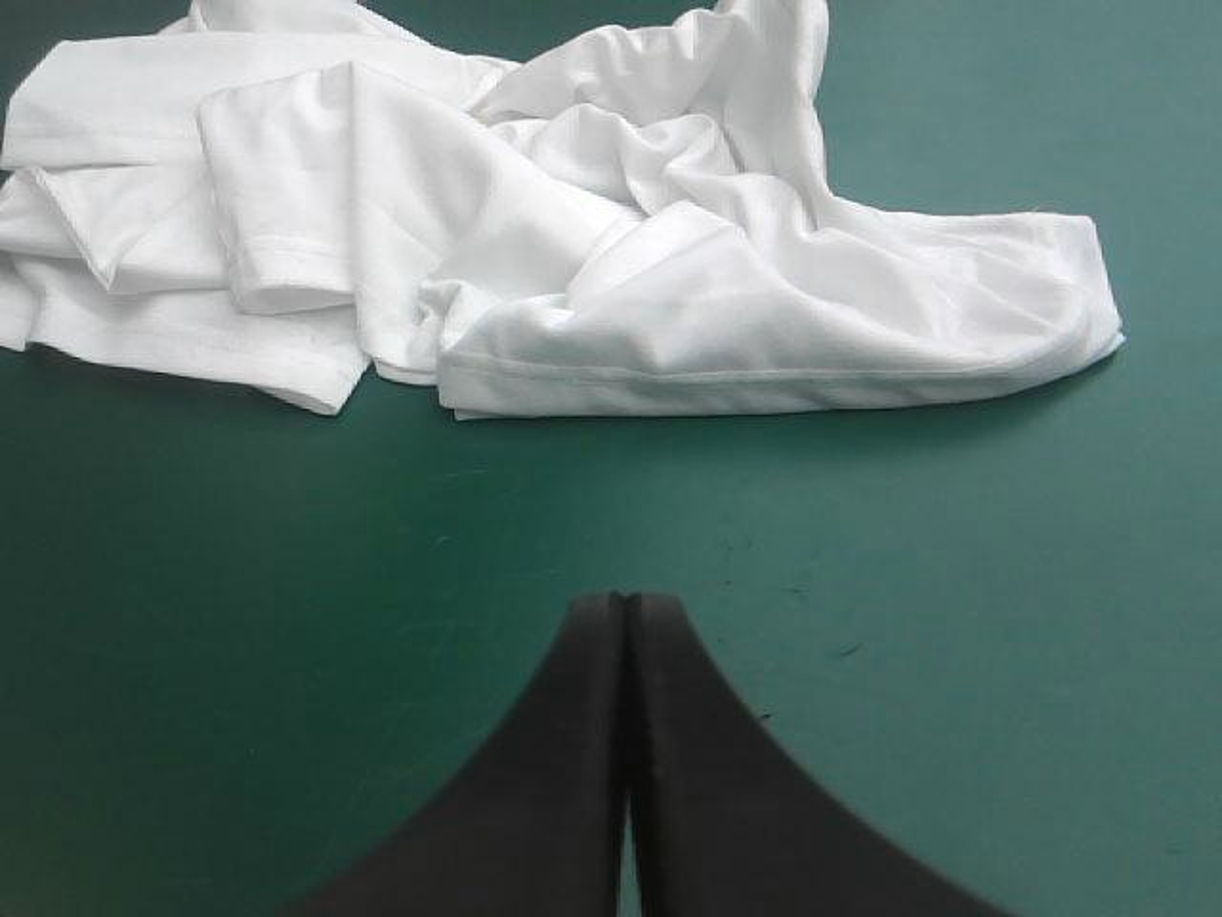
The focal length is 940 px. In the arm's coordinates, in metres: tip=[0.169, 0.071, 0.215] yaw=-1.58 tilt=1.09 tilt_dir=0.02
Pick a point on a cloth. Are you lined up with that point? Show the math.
Cloth: at (277, 195)
Spot straight below the gripper: below the picture
Gap right in the picture ≈ -0.144 m
Gap up in the picture ≈ 0.263 m
Picture right, in the arm's axes = (cos(yaw), sin(yaw)) = (cos(-1.58), sin(-1.58)) = (-0.009, -1.000)
Picture up, in the arm's axes = (-sin(yaw), cos(yaw)) = (1.000, -0.009)
Move = gap right × picture right + gap up × picture up = -0.144 × (-0.009, -1.000) + 0.263 × (1.000, -0.009) = (0.264, 0.142) m
Goal = tip + move = (0.169, 0.071) + (0.264, 0.142) = (0.433, 0.213) m
Distance to move = √(0.264² + 0.142²) = 0.300 m
Lined up (within 0.02 m)? 0.300 ≥ 0.02, so no
